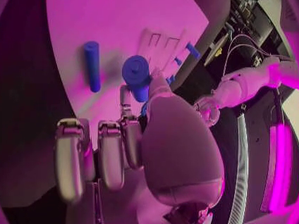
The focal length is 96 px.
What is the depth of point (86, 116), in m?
0.143
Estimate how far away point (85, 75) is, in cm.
9.4
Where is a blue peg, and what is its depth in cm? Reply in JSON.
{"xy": [92, 65], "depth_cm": 7.7}
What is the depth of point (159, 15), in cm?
10.4
